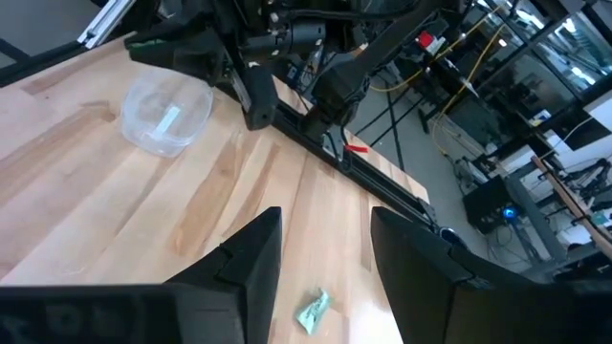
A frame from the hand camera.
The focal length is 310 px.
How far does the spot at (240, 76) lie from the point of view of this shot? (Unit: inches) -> 11 inches from the camera.
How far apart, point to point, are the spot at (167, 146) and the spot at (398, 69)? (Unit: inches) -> It comes to 169 inches.
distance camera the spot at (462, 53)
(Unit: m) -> It's about 3.98 metres away.
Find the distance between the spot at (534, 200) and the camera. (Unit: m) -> Roughly 3.10 metres from the viewpoint.
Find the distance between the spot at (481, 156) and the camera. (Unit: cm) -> Roughly 423 centimetres.
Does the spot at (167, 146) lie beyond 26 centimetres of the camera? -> Yep.
